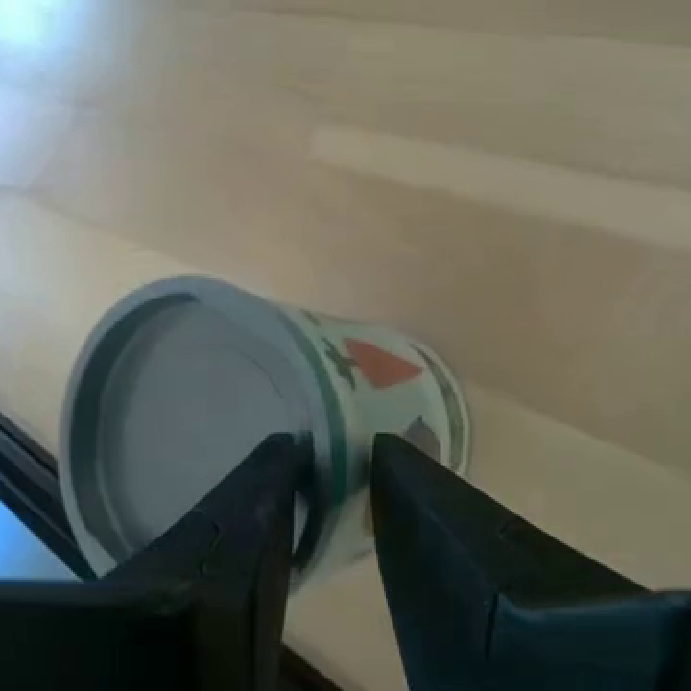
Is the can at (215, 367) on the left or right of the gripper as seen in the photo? Left
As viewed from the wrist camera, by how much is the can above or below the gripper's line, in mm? 12 mm up
